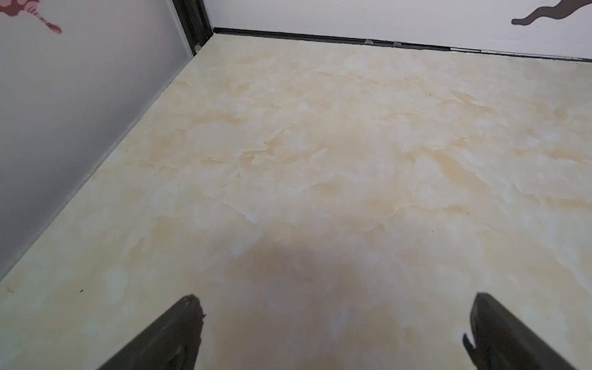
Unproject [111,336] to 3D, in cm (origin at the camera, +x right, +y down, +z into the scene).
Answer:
(-10.7, 8.2, 19.2)

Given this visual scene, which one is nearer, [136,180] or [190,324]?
[190,324]

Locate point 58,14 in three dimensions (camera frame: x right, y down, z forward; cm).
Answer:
(-21.5, -14.8, 27.2)

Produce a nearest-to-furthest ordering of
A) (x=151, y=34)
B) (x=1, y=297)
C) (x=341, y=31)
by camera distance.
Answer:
(x=1, y=297) < (x=151, y=34) < (x=341, y=31)

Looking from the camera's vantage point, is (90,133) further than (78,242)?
Yes

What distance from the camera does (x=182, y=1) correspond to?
1.287 feet

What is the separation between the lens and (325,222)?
218 mm

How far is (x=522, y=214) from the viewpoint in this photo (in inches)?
8.01

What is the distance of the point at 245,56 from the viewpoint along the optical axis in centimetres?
36.2

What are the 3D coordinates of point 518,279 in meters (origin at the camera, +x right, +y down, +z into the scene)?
(0.151, 0.060, 0.179)

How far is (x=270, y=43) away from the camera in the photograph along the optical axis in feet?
1.24

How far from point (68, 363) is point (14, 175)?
16.6 cm

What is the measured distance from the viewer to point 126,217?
238 millimetres

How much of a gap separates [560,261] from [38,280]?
1.173ft

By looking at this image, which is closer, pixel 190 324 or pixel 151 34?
pixel 190 324

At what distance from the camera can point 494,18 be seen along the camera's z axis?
33.0 centimetres

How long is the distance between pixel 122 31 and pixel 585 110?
521 mm

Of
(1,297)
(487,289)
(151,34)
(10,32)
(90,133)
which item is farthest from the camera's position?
(151,34)

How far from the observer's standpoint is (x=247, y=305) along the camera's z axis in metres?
0.19

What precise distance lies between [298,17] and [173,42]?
0.587 feet

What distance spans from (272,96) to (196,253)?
0.569ft

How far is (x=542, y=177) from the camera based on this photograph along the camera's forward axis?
21.9 centimetres

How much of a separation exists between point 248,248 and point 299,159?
8.5 cm
